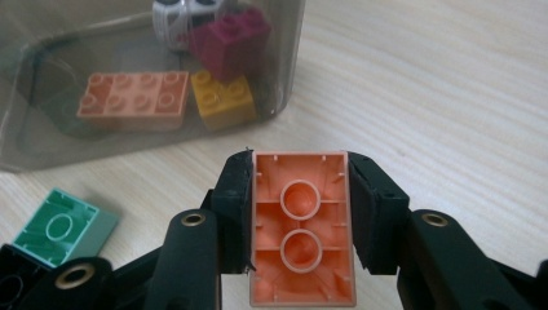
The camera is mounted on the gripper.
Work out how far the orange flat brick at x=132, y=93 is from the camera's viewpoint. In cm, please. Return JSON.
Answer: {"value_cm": 16.9}
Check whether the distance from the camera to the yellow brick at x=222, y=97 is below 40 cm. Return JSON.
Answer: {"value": true}
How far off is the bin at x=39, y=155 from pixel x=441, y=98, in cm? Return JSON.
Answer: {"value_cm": 26.7}
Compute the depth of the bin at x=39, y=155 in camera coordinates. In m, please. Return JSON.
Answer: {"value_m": 0.181}
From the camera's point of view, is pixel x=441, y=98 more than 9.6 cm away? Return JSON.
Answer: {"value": true}
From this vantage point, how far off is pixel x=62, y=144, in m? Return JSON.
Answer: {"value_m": 0.184}
